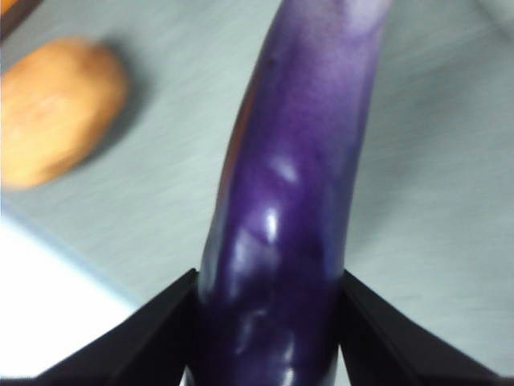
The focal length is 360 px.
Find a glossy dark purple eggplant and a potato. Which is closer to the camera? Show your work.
Glossy dark purple eggplant: at (281, 210), depth ≈ 8.2 cm
Potato: at (56, 108), depth ≈ 19.8 cm
Comparison: 8.2 < 19.8
Closer to the camera: glossy dark purple eggplant
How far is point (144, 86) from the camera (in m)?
0.25
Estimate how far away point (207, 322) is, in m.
0.09
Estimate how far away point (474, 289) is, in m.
0.29
